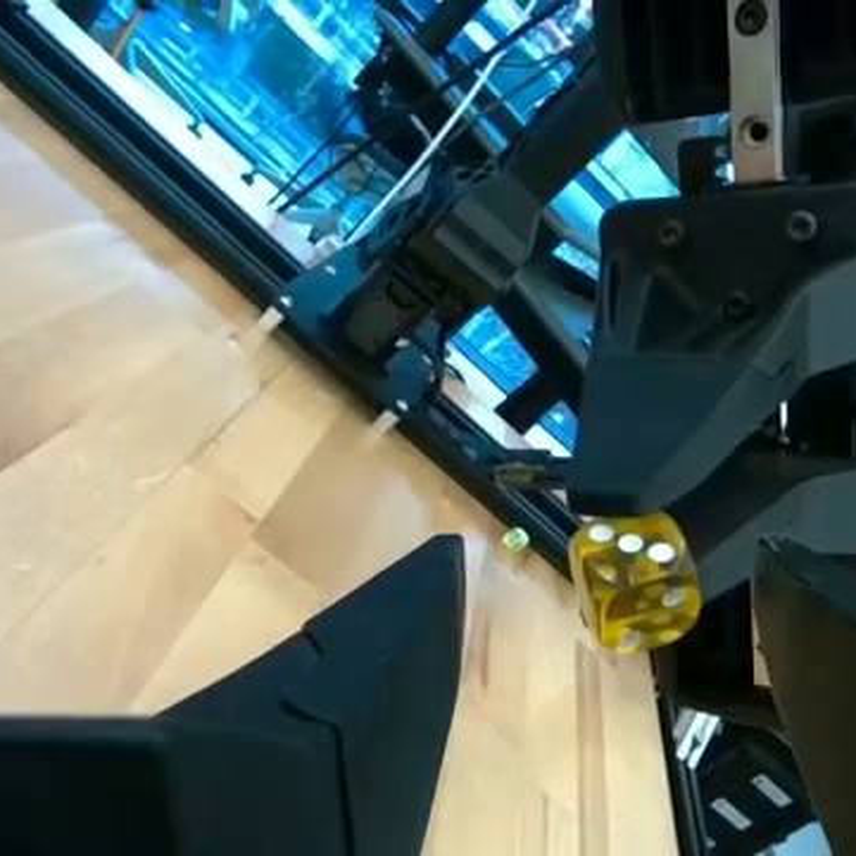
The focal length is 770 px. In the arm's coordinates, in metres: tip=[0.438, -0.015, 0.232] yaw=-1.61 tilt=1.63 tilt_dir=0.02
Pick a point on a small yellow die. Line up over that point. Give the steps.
Small yellow die: pixel (631, 583)
Going straight down, the gripper lands at: (603, 570)
Gap right in the picture: about 0.001 m
Gap up in the picture: about -0.007 m
Picture right, in the arm's axes = (cos(yaw), sin(yaw)) = (cos(-1.61), sin(-1.61)) = (-0.039, -0.999)
Picture up, in the arm's axes = (-sin(yaw), cos(yaw)) = (0.999, -0.039)
Move = gap right * picture right + gap up * picture up = 0.001 * (-0.039, -0.999) + (-0.007) * (0.999, -0.039) = (-0.007, -0.001) m
Goal = tip + move = (0.438, -0.015) + (-0.007, -0.001) = (0.431, -0.016) m
Length of the move = sqrt((-0.007)^2 + (-0.001)^2) = 0.007 m
Lined up to begin with (within 0.02 m)? 0.007 < 0.02, so yes
